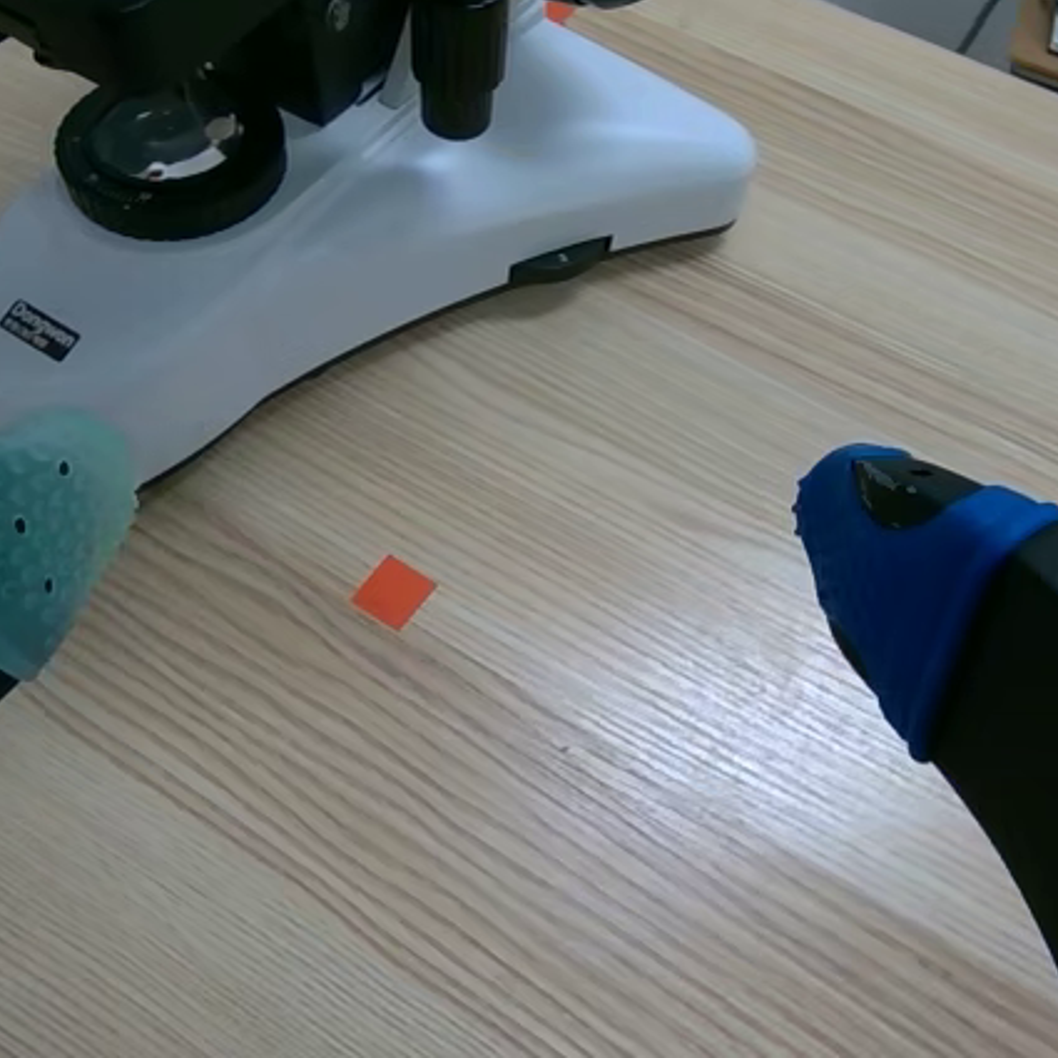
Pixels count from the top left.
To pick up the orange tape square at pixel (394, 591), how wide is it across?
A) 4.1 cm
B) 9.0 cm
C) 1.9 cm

C

